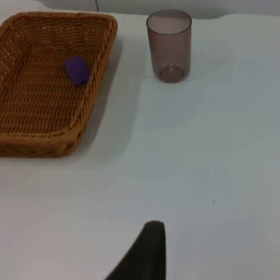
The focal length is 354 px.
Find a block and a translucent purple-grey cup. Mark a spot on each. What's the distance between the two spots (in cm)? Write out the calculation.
Block: at (77, 70), depth ≈ 57.3 cm
Translucent purple-grey cup: at (168, 46), depth ≈ 53.1 cm
Difference across the image ≈ 15.0 cm
Depth difference = 57.3 − 53.1 = 4.2 cm
Distance = √(difference across the image² + depth difference²) = √(15.0² + 4.2²) = 15.6 cm
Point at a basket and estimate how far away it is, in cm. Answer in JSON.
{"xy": [35, 143], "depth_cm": 45.6}
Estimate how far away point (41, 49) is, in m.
0.652
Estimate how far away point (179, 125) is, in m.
0.532
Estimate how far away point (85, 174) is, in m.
0.476
